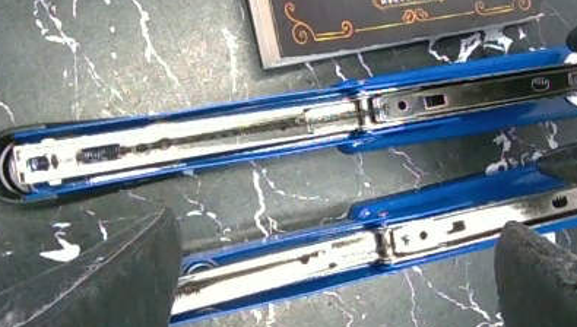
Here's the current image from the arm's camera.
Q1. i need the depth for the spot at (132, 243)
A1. roughly 124 mm

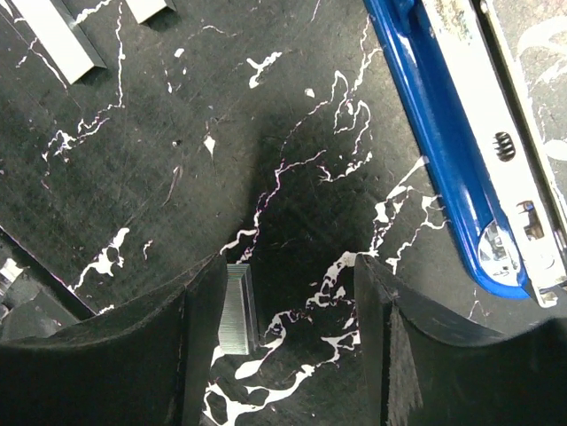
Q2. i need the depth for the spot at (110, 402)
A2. roughly 63 mm

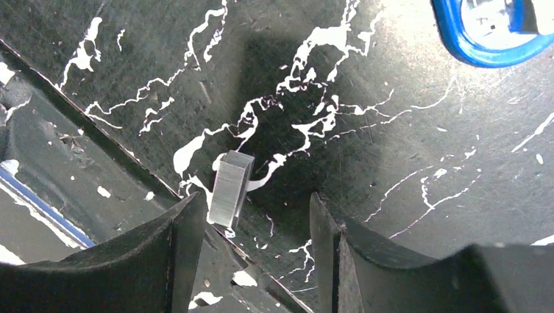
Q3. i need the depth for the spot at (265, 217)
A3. roughly 161 mm

